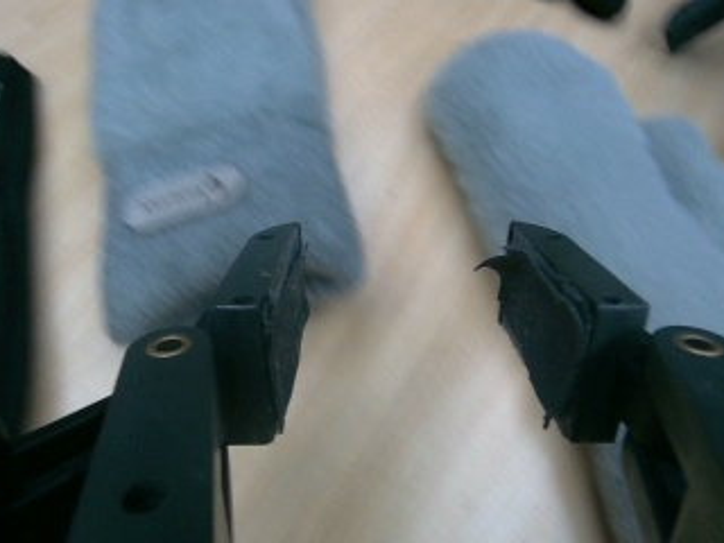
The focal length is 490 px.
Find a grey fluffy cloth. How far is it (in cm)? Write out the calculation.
Position in the image: (213, 136)
Opposite edges: (104, 172), (331, 146)
Size in the image = sqrt((331 - 104)^2 + (172 - 146)^2) = 228 px
Actual size ≈ 7.4 cm
Depth = focal length * actual size / size in the image = 490 * 7.4 / 228 = 15.9 cm
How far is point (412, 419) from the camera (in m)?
0.16
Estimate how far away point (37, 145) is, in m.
0.19
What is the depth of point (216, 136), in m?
0.16
